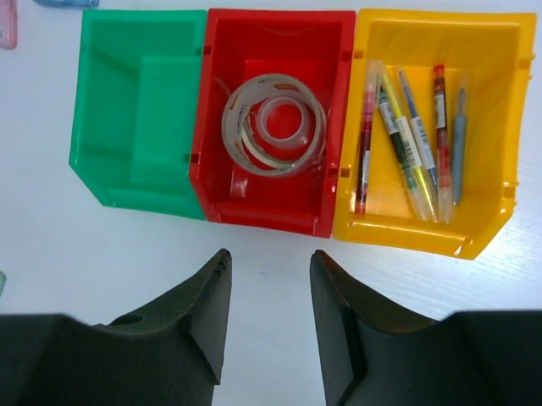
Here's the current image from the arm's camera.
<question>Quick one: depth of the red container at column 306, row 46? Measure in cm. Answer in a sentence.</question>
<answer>Relative to the camera, the red container at column 306, row 46 sits at a depth of 29.0 centimetres.</answer>
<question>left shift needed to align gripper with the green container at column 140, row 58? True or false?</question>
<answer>True.</answer>
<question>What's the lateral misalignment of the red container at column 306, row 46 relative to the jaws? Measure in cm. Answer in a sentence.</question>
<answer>The arm's lateral step to align the jaws with the red container at column 306, row 46 is 3.1 centimetres right.</answer>
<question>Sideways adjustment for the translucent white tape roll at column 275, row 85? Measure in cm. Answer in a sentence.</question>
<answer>With respect to the gripper tips, the lateral displacement of the translucent white tape roll at column 275, row 85 is 0.4 centimetres right.</answer>
